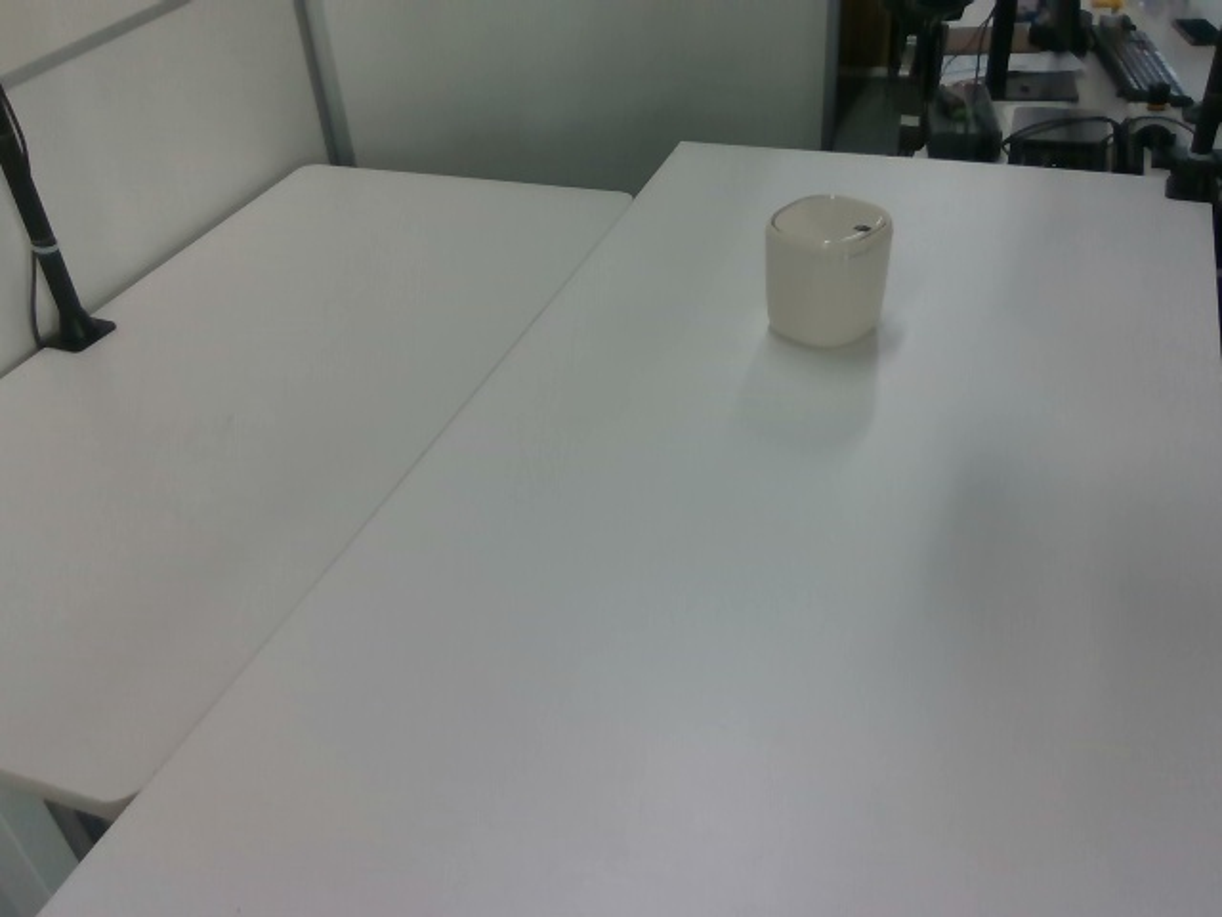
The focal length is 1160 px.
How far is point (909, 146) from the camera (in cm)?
104.3
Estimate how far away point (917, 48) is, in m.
0.964
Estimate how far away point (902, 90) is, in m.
0.974
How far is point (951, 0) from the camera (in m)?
0.942
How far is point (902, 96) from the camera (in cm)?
98.2
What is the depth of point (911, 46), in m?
0.964
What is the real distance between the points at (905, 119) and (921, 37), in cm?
8.6
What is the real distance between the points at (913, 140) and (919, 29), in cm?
10.9
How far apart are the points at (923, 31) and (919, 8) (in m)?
0.019
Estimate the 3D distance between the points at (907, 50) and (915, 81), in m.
0.028
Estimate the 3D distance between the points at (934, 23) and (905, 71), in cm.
5.8
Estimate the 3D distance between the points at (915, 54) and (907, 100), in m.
0.038
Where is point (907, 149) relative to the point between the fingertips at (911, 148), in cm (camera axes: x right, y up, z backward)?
-0.5, -0.3, 0.5
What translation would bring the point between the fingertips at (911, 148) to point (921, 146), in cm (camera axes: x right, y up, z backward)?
0.5, -0.2, 1.2
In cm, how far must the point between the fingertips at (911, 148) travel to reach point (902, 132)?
2.0
